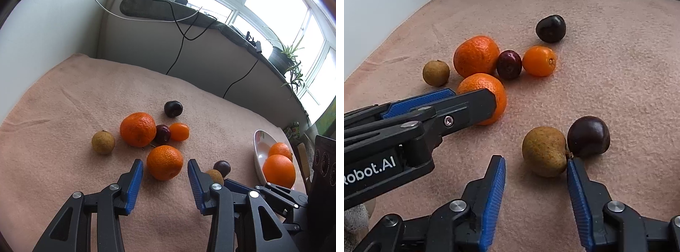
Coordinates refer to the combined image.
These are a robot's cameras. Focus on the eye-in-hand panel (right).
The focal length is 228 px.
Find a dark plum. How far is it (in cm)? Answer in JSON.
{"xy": [588, 137], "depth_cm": 12.5}
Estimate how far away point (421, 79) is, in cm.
21.8
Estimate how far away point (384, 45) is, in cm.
28.5
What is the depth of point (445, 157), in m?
0.154
